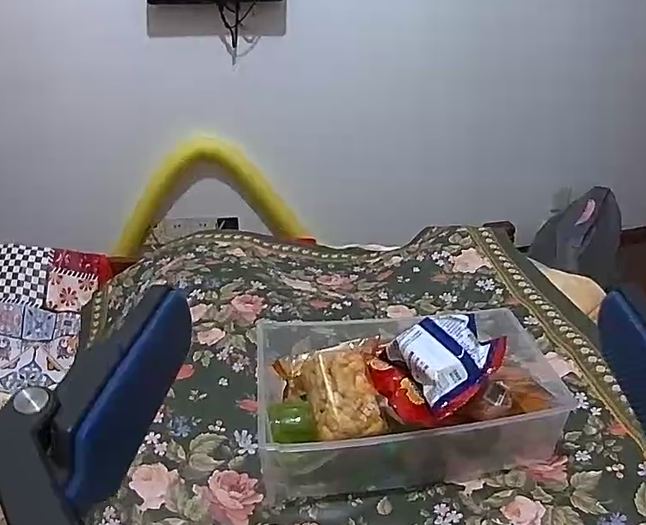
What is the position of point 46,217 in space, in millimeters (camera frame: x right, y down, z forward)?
(-908, -100, 1556)

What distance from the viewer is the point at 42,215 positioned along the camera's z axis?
1549 mm

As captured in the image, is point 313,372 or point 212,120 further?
point 212,120

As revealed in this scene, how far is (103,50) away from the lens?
1359 mm

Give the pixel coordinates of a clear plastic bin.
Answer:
[531, 432]

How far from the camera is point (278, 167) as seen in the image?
1.60 m

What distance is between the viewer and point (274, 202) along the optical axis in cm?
163.1

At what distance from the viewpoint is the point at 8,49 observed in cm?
130.2

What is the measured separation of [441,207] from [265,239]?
0.97 meters

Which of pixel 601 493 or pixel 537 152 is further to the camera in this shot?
pixel 537 152

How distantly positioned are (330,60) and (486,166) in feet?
2.15

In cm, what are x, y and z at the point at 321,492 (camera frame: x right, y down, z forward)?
(-0.7, 18.8, 40.0)

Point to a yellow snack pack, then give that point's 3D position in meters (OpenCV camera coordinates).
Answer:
(343,391), at (0.014, 0.101, 0.400)

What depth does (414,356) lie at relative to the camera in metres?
0.41

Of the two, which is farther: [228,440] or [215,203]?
[215,203]

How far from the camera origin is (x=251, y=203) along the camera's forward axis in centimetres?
164.1

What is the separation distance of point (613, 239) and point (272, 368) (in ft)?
4.92

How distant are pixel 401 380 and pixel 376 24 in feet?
4.27

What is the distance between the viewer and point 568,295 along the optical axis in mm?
659
